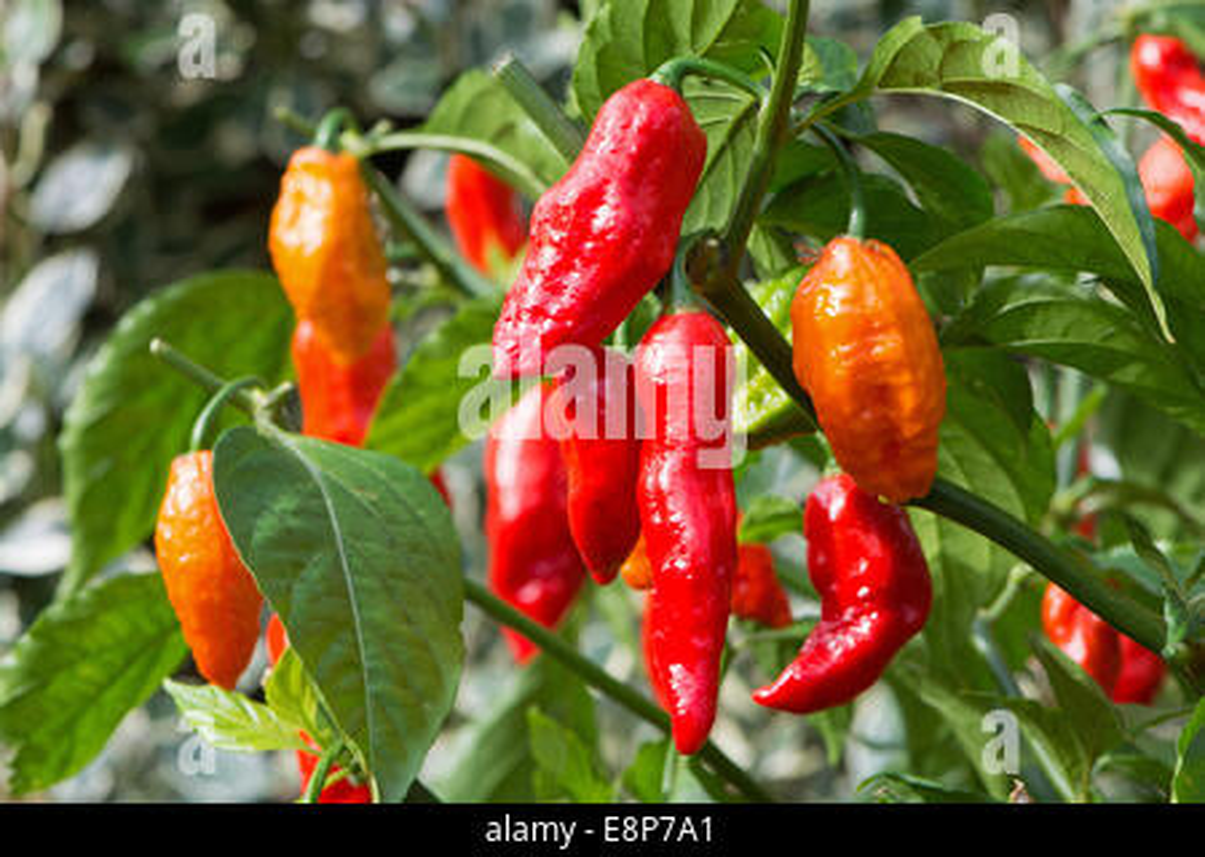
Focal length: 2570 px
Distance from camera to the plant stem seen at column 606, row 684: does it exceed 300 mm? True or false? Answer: True
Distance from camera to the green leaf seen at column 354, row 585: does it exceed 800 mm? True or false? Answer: False
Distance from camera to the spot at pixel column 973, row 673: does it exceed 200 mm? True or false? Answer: True
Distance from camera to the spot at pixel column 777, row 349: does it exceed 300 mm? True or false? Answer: True
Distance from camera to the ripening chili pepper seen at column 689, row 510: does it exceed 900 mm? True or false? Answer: False
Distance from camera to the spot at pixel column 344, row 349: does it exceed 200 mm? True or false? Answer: True
